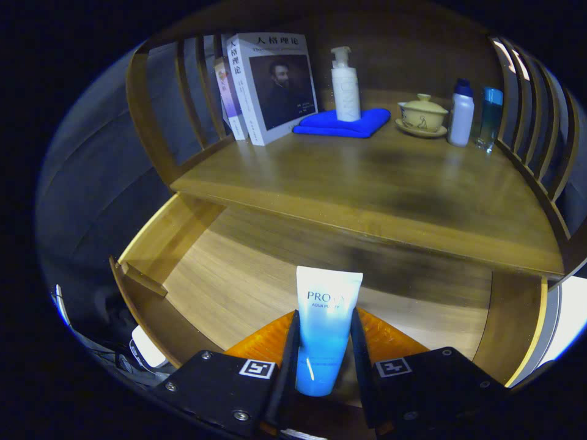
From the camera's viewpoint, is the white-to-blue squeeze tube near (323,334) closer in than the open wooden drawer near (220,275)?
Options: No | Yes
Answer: Yes
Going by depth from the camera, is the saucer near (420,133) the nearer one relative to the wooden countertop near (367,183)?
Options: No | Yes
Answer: No
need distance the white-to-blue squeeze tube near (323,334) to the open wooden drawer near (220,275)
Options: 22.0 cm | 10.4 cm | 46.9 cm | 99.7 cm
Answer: 22.0 cm
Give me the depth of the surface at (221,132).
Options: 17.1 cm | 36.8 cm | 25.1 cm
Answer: 36.8 cm
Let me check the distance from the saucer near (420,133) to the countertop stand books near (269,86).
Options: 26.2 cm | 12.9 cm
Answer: 26.2 cm
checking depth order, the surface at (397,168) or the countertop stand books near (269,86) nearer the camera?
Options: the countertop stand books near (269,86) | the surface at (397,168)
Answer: the surface at (397,168)
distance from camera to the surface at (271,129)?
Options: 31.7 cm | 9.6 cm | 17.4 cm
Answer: 31.7 cm
